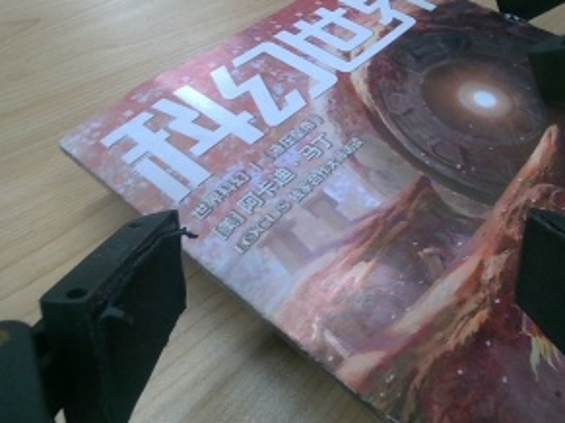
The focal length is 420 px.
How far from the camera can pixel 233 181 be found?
130 millimetres

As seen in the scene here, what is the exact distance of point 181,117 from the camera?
148 mm

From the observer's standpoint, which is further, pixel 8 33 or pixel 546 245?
pixel 8 33

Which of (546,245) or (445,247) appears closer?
(546,245)

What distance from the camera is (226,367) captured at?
0.130 metres

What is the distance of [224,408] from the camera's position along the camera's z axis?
0.124 metres

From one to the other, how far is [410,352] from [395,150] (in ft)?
0.232

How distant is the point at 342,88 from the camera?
156 mm

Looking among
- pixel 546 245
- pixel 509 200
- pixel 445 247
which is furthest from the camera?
pixel 509 200

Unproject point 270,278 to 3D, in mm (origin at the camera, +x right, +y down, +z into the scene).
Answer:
(-3, 16, 98)

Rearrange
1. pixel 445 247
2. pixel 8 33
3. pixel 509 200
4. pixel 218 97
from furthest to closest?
pixel 8 33 → pixel 218 97 → pixel 509 200 → pixel 445 247

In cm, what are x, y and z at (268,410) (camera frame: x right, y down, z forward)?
(-0.4, 5.8, 12.3)

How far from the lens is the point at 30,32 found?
239 millimetres

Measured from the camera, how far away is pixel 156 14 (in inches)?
9.89

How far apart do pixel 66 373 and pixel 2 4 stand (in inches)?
10.83

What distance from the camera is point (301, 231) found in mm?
105

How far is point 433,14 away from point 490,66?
4.2 centimetres

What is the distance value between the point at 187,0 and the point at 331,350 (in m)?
0.245

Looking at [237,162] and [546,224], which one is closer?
[546,224]

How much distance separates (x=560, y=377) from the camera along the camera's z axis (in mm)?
84

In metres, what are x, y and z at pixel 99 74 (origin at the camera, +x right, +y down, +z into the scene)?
(-0.092, -0.069, 0.216)

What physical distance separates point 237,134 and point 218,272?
0.188ft

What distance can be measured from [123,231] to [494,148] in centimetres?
11.8
